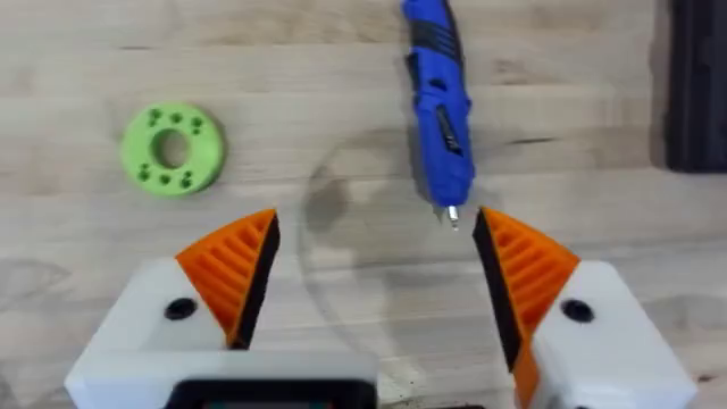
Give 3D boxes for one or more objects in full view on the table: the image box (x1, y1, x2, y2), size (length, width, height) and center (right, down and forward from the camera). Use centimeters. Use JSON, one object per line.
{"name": "green plastic ring", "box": [122, 102, 225, 197], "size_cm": [9.0, 8.3, 2.2], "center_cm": [-17.6, -5.1, 39.3]}

